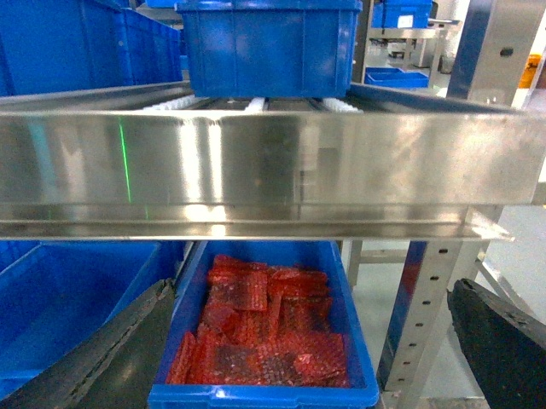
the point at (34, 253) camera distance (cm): 84.0
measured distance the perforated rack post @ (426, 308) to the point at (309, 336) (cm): 23.9
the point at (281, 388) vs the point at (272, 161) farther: point at (281, 388)
